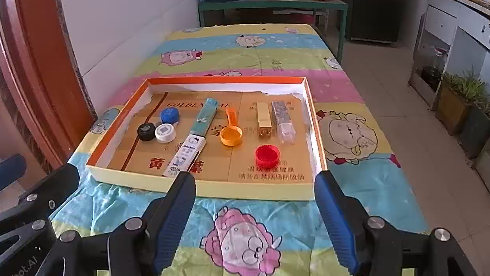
Edge to edge, how wide is the red cap, in meters? Tell me briefly. -> 0.031 metres, roughly.
Compare the depth of the cartoon-print cloth and the red cap; which is closer to the camera? Tell me briefly. -> I'd say the cartoon-print cloth.
